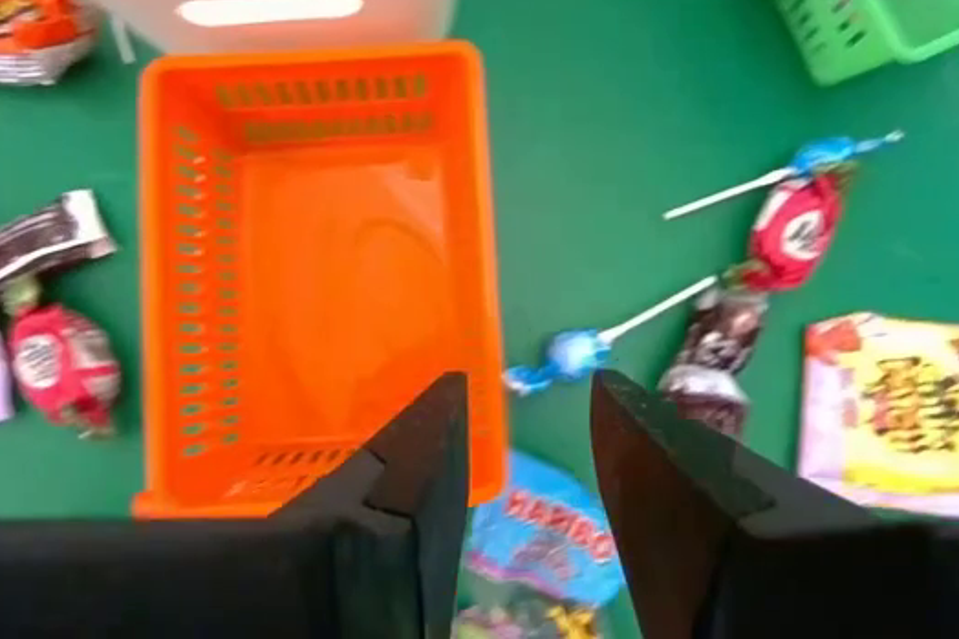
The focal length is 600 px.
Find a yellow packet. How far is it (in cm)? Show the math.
Pixel: (905, 405)
Edge pixels: (890, 506), (907, 320)
Span in pixels = sqrt((907 - 890)^2 + (506 - 320)^2) = 187 px
Physical span ≈ 7.8 cm
Depth = focal length * physical span / span in pixels = 600 * 7.8 / 187 = 25.0 cm
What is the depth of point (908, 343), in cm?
24.9
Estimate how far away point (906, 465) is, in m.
0.241
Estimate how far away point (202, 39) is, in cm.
21.2
